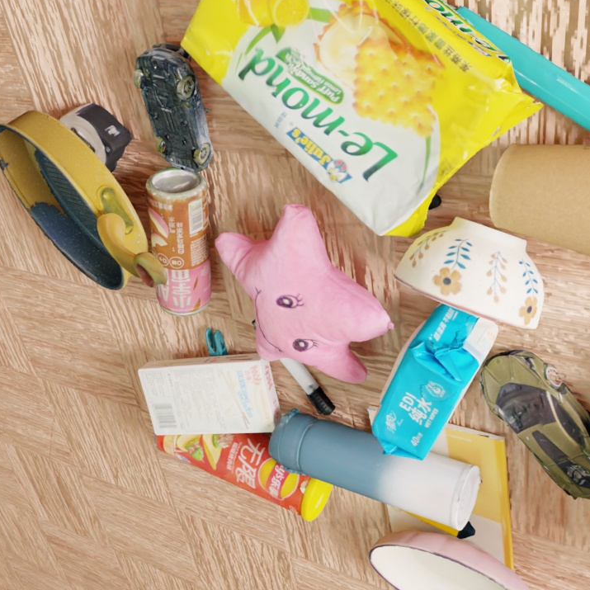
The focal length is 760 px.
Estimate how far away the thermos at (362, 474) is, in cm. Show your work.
Edges: (273, 430), (476, 501)
True size across the line of sight ≈ 22.1 cm
Size in pixels = √((476 - 273)² + (501 - 430)²) = 215 px
Depth = focal length × true size / size in pixels = 760 × 22.1 / 215 = 78.1 cm
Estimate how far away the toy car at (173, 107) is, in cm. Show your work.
Edges: (154, 45), (199, 172)
True size across the line of sight ≈ 11.9 cm
Size in pixels = √((199 - 154)² + (172 - 45)²) = 135 px
Depth = focal length × true size / size in pixels = 760 × 11.9 / 135 = 67.0 cm
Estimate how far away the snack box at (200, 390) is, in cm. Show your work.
Edges: (145, 402), (277, 393)
True size across the line of sight ≈ 14.8 cm
Size in pixels = √((277 - 145)² + (402 - 393)²) = 132 px
Depth = focal length × true size / size in pixels = 760 × 14.8 / 132 = 85.2 cm
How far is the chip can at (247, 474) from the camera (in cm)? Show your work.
Edges: (157, 435), (319, 513)
True size across the line of sight ≈ 21.3 cm
Size in pixels = √((319 - 157)² + (513 - 435)²) = 180 px
Depth = focal length × true size / size in pixels = 760 × 21.3 / 180 = 89.9 cm
